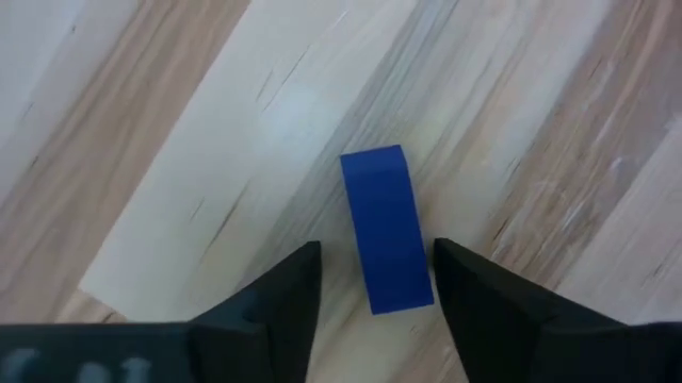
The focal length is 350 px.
the small flat blue block at pixel (387, 229) up/down offset (gripper frame): up 0.5in
the small flat blue block at pixel (387, 229) left/right from fingers: right 0.1in
